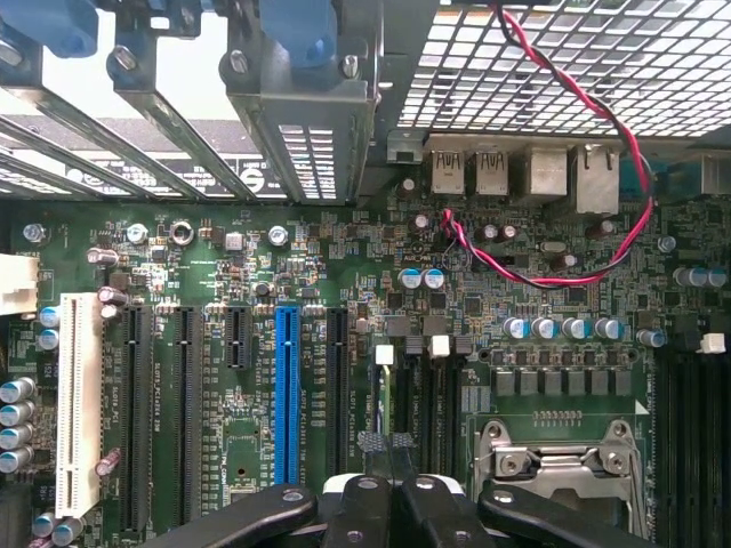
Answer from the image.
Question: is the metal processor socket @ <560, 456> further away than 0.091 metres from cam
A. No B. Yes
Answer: B

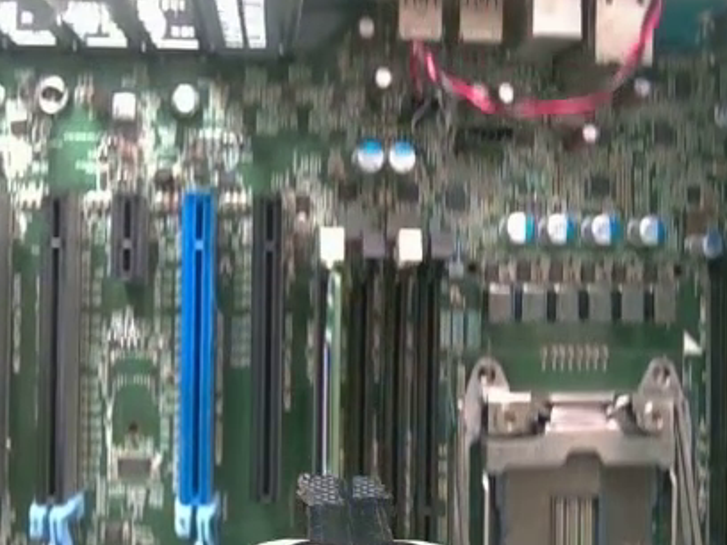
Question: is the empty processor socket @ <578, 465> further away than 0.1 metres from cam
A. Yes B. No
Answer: A

